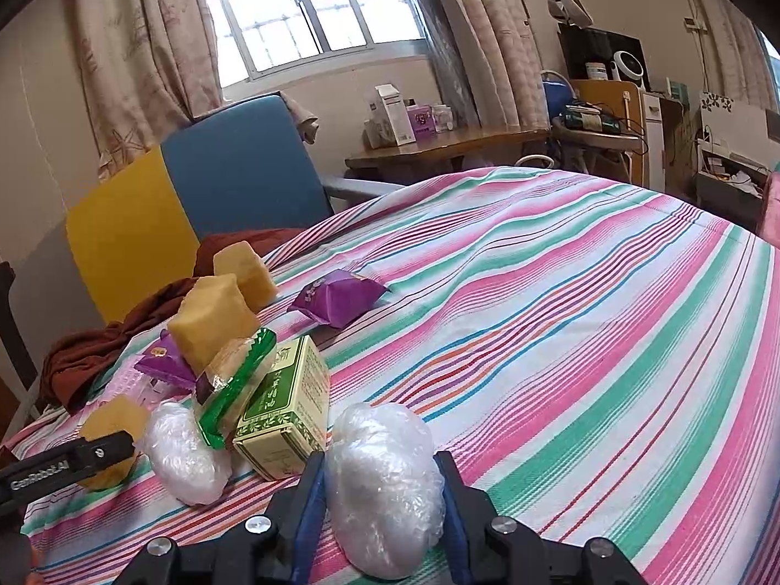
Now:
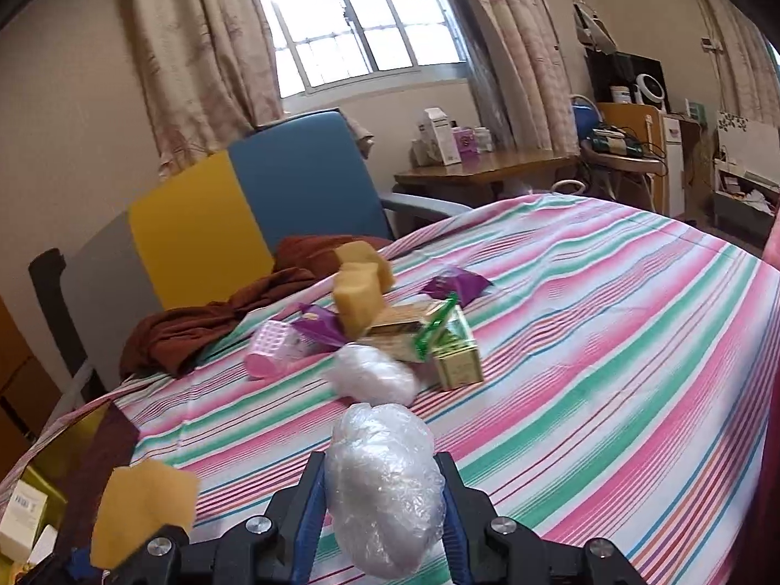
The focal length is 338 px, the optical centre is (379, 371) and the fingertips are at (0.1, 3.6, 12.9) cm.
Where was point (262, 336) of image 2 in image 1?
[118, 376]
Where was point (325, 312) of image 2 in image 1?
[175, 345]
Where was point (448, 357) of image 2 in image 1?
[251, 441]
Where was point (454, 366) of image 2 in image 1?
[263, 453]
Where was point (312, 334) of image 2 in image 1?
[160, 373]
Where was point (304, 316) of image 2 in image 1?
[151, 352]
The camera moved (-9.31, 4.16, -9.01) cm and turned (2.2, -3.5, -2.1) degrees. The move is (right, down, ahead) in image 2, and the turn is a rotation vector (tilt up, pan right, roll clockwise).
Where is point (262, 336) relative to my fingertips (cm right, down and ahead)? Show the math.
Match in image 1: (118, 376)
Lens distortion: too large to triangulate
Depth ≈ 34.1 cm
Right of the camera ≈ -12.4 cm
Down from the camera ≈ -3.7 cm
Offset = (right, down, depth) - fingertips = (-12.4, -3.7, 34.1) - (0.1, 3.6, 12.9) = (-12.5, -7.3, 21.2) cm
Is that point where the fingertips would close? no
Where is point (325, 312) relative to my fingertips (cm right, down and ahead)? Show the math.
Match in image 1: (175, 345)
Lens distortion: too large to triangulate
Depth ≈ 33.8 cm
Right of the camera = (x - centre x) · depth / focal length = (325 - 379) · 33.8 / 338 = -5.4 cm
Down from the camera = (y - centre y) · depth / focal length = (312 - 371) · 33.8 / 338 = -5.9 cm
Offset = (right, down, depth) - fingertips = (-5.4, -5.9, 33.8) - (0.1, 3.6, 12.9) = (-5.5, -9.5, 20.9) cm
Is that point where the fingertips would close? no
